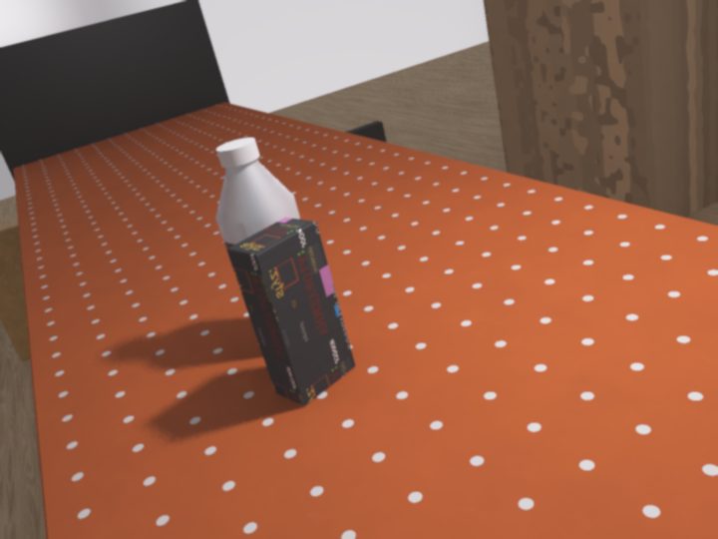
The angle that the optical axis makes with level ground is 25°.
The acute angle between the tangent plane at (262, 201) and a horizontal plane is 61°.
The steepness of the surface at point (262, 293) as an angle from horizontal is 89°.
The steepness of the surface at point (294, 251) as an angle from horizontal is 90°.
